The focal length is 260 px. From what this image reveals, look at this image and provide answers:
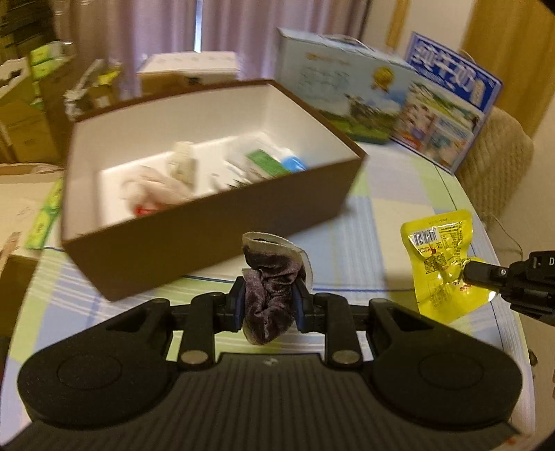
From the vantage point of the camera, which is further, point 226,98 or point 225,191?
point 226,98

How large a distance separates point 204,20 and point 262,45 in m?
0.341

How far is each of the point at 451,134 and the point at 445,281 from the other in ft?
1.546

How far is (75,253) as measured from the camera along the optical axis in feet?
0.558

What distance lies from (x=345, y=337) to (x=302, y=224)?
0.271m

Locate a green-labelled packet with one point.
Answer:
[265, 163]

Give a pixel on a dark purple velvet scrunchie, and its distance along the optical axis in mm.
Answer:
[270,298], 131 mm

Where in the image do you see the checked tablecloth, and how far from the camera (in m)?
(374, 215), 0.396 m

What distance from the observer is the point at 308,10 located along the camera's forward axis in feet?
3.159

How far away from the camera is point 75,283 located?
251mm

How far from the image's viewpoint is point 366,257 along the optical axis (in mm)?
341

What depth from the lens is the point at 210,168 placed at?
1.346 feet

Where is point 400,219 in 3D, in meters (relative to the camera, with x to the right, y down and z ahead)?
(0.218, -0.001, 0.399)

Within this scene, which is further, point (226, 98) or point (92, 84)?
point (92, 84)

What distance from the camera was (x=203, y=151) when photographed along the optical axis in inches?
17.17

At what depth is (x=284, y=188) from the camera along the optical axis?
25.8 cm

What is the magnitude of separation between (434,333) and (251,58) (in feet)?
4.811

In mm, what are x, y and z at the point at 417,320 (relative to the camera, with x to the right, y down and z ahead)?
(51, 35, 75)

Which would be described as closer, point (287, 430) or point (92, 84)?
point (287, 430)

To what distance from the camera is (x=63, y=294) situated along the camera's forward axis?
9.32 inches

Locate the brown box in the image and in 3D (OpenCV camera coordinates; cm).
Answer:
(215, 229), at (-5.4, 0.9, 24.9)
